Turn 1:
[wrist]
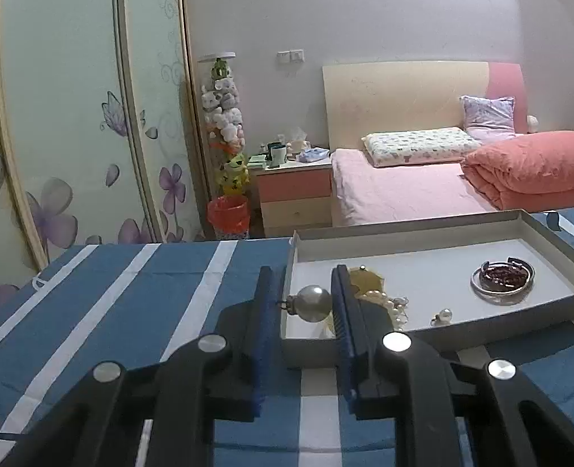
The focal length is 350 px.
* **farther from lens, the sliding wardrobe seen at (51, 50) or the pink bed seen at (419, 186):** The pink bed.
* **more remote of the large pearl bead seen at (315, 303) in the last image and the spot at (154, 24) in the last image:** The spot at (154, 24) in the last image.
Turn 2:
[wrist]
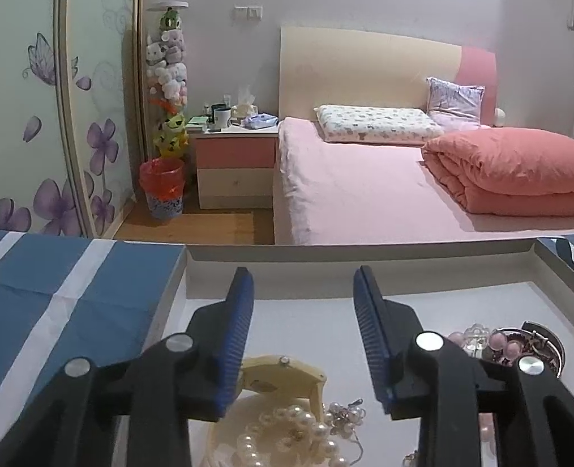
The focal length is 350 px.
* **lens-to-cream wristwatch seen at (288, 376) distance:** 0.16 m.
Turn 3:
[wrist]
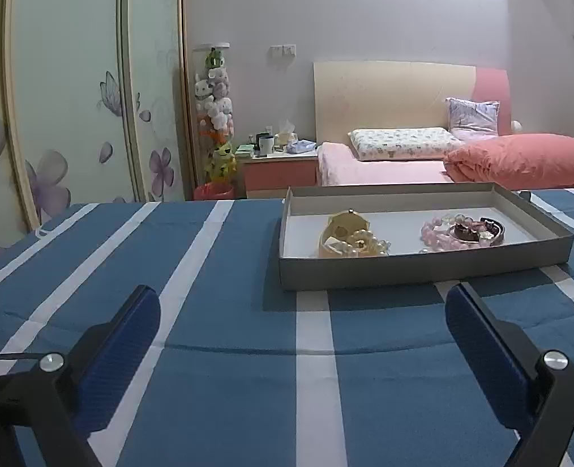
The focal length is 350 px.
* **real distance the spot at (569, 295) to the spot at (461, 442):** 0.20 m.
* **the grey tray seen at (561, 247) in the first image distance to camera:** 0.32 m.
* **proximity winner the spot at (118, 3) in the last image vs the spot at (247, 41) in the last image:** The spot at (118, 3) in the last image.
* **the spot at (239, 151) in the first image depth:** 2.14 m.
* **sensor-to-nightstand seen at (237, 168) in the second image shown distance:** 1.83 m.
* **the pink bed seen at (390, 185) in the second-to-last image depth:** 1.23 m.
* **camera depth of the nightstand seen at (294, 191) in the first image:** 2.03 m.
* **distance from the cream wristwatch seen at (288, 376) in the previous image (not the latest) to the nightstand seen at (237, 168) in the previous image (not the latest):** 1.74 m.
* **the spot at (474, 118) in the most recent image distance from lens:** 2.01 m.
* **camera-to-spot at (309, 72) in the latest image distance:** 2.13 m.
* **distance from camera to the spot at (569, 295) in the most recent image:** 0.25 m.
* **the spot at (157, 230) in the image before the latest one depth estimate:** 1.74 m.
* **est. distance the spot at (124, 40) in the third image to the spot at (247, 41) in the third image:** 1.01 m.
